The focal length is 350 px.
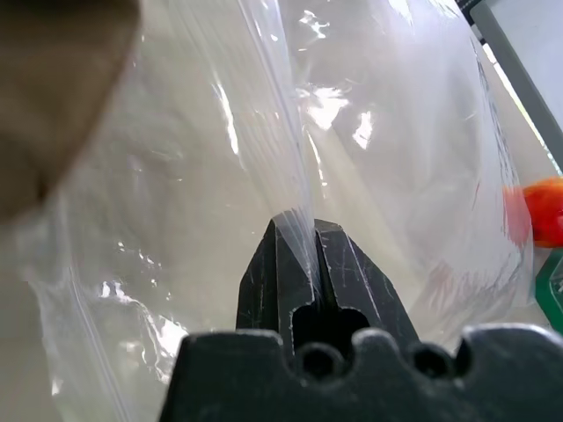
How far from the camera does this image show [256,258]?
79mm

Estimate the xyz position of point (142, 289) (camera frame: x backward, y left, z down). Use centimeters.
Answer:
(-15.2, 5.9, 3.4)

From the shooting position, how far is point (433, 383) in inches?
2.02

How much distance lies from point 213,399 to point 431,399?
31 mm

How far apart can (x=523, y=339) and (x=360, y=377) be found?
0.026 metres

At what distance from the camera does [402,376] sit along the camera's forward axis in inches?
2.06

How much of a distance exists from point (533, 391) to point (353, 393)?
0.079 feet

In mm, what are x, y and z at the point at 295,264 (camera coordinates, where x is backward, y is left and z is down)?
(-72, -4, 11)

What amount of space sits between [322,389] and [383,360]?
1.2 centimetres

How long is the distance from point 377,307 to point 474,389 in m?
0.020

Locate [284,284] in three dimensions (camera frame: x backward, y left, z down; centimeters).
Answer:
(-6.7, -0.1, 1.4)

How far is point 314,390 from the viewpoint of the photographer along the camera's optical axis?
50mm

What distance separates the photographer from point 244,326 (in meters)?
0.064

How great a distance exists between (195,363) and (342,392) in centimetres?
2.3

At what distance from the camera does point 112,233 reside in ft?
0.513

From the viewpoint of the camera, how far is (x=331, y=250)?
7.6 centimetres

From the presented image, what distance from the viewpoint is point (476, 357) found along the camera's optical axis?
53mm

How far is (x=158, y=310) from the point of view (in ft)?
0.493
